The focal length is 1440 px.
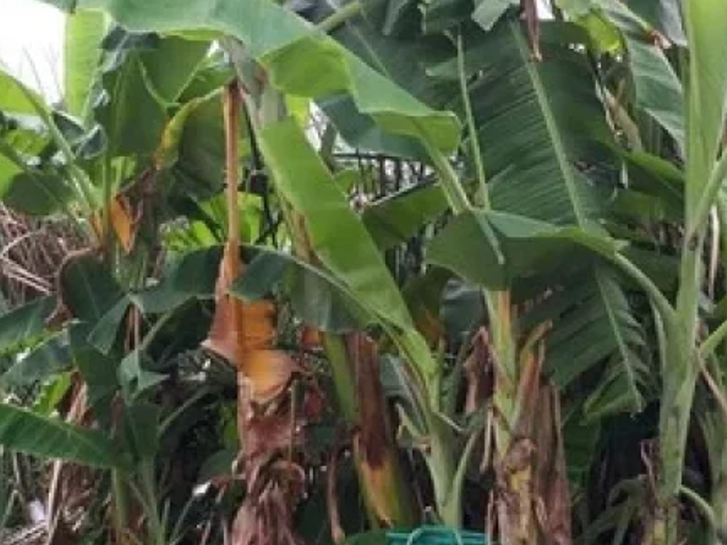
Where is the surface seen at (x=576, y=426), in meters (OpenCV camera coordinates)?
(0.82, 0.59, 5.63)

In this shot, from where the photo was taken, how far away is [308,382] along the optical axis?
6.05 meters

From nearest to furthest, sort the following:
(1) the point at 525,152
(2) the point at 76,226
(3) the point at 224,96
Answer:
(1) the point at 525,152, (3) the point at 224,96, (2) the point at 76,226

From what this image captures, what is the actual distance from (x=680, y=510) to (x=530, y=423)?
80 centimetres

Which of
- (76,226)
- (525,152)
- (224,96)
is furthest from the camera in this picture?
(76,226)

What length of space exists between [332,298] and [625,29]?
58.6 inches

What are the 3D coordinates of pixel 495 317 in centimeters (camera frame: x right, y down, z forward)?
(48, 16, 523)

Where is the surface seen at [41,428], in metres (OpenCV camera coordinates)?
(-1.40, 0.67, 6.31)

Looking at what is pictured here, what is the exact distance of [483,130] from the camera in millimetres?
5259

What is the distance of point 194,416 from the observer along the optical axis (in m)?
7.07

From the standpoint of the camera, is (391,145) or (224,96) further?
(224,96)

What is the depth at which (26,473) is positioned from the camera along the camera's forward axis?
29.5 ft

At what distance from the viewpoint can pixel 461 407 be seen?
5.77 meters

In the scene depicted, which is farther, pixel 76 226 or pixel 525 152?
pixel 76 226

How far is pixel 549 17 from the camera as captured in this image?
6.21 metres

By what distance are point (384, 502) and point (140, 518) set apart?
66.2 inches

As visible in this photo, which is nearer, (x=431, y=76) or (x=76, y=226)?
(x=431, y=76)

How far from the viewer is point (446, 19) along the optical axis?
5175 millimetres

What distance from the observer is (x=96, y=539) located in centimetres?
736

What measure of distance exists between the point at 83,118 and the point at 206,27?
2937mm

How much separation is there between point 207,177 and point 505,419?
2199mm

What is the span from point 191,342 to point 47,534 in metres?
1.23

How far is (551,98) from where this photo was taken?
5.28 meters
